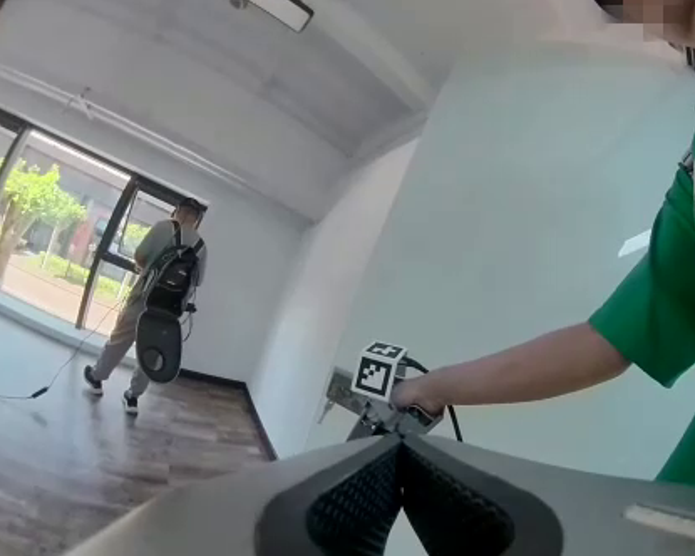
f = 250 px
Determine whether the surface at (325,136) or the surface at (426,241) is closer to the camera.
Of the surface at (325,136) and the surface at (426,241), the lower depth value goes to the surface at (426,241).

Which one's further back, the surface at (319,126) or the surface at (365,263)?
For the surface at (319,126) versus the surface at (365,263), the deeper object is the surface at (319,126).

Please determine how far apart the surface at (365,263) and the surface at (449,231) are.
As the crow flies, the surface at (365,263) to the surface at (449,231) is 0.68 m.

